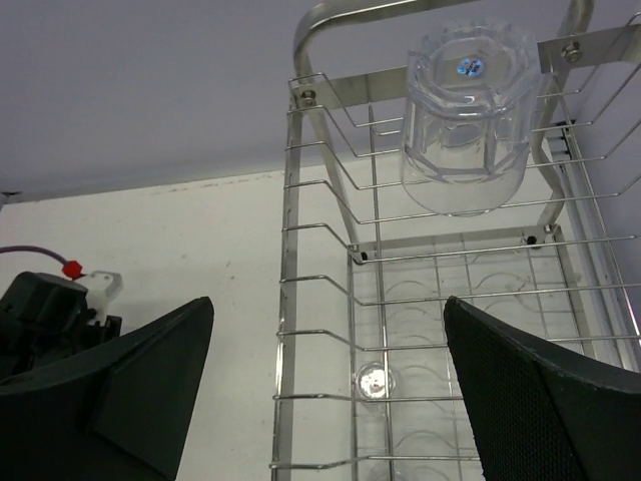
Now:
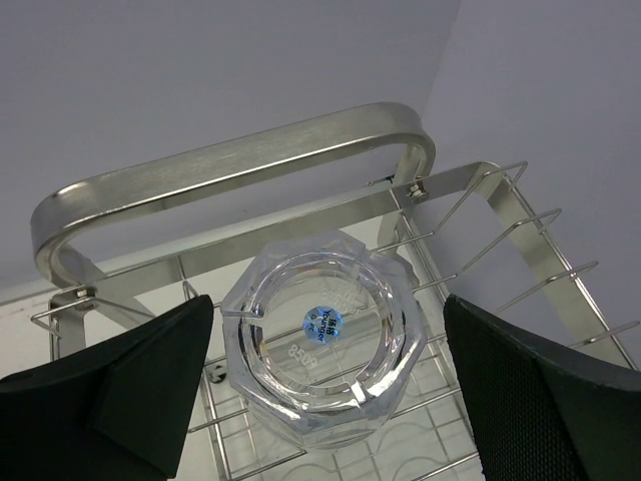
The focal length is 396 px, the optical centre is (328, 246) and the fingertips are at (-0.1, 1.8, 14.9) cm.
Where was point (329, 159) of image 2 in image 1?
out of view
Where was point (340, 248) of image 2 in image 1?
[492, 25]
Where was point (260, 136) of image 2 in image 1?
out of view
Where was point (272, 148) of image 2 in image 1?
out of view
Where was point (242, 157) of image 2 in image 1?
out of view
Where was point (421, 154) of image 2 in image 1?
[580, 3]
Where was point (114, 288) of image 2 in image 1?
[326, 94]
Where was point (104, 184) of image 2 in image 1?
[333, 3]
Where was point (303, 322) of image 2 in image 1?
[458, 65]
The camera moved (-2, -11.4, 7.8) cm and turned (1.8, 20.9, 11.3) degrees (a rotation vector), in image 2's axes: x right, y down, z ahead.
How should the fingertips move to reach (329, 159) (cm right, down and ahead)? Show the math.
Same point in image 1: out of view, so can't triangulate
Estimated depth ≈ 17.5 cm
Right of the camera = (x − centre x) × depth / focal length = (329 − 328) × 17.5 / 396 = 0.0 cm
Down from the camera = (y − centre y) × depth / focal length = (159 − 246) × 17.5 / 396 = -3.8 cm
From the fingertips = (right, down, depth) − fingertips = (0.0, -3.8, 17.5) − (-0.1, 1.8, 14.9) = (0.1, -5.6, 2.6) cm
If I closed now, would that point be between the fingertips? no
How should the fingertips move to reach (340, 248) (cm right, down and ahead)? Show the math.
Same point in image 1: (492, 25)
Lens distortion: small
With the camera's turn undone = (492, 25) rotated by (-1.8, -20.9, -11.3) degrees = (298, 41)
Shift in y = 41 − 248 = -207 px
Pixels from centre = 41 − 246 = -205 px
Depth = (focal length × move down − pixels from centre × move ahead) / shift = (396 × (-11.4) − (-205) × 7.8) / (-207) = (-4514.4 − (-1599)) / (-207) = -2915.4 / (-207) = 14.1 cm
Right of the camera = (x − centre x) × depth / focal length = (340 − 328) × 14.1 / 396 = 0.4 cm
Down from the camera = (y − centre y) × depth / focal length = (248 − 246) × 14.1 / 396 = 0.1 cm
From the fingertips = (right, down, depth) − fingertips = (0.4, 0.1, 14.1) − (-0.1, 1.8, 14.9) = (0.5, -1.7, -0.8) cm
If I closed now, would that point be between the fingertips? maybe
